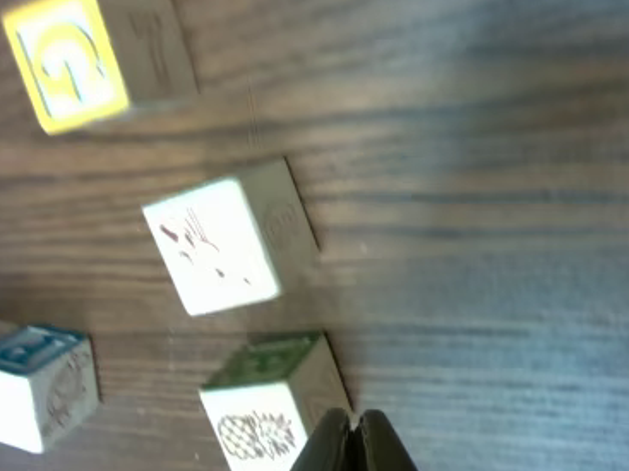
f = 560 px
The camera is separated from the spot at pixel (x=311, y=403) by 15cm.
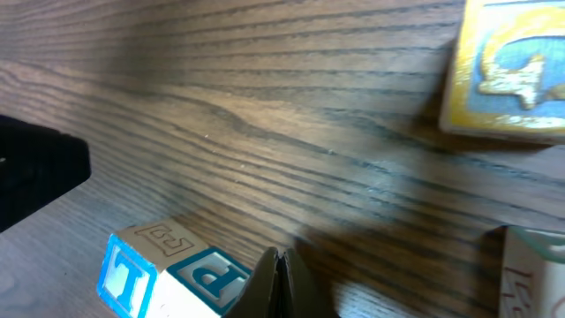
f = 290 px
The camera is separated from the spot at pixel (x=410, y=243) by 9cm.
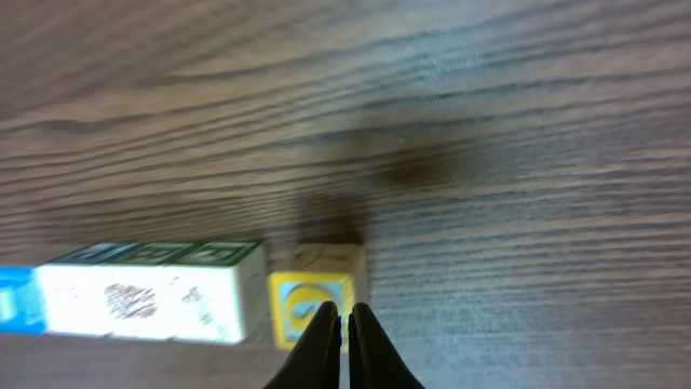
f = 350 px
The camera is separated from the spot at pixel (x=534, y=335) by 14cm.
